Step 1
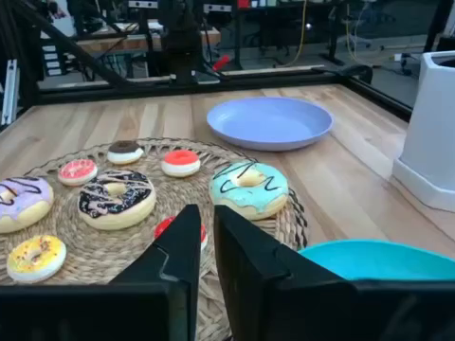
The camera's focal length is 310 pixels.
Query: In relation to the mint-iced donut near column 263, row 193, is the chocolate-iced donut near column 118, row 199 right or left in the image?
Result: left
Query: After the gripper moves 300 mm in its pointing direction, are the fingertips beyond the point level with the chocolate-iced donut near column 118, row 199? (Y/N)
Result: Y
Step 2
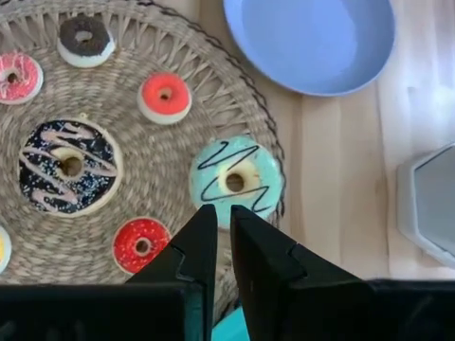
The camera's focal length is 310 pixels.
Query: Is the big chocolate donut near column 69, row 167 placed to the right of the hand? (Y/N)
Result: N
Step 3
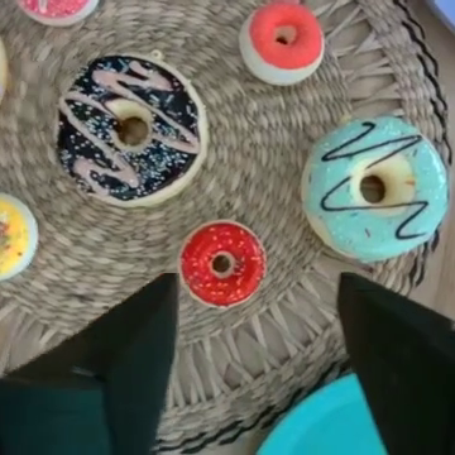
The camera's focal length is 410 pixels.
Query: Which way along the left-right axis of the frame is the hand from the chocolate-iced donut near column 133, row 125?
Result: right
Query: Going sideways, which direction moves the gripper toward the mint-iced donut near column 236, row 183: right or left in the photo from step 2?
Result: right
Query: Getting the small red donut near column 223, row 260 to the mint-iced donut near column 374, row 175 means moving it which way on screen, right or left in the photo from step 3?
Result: right
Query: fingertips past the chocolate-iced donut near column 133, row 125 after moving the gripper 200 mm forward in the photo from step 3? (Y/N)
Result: Y
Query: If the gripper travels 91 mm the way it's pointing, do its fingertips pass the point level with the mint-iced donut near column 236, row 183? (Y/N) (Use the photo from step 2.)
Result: N
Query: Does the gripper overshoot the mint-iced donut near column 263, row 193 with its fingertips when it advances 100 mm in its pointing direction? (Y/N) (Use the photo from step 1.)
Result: N
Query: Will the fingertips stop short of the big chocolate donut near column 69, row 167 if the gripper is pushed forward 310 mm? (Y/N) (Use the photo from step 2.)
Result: N
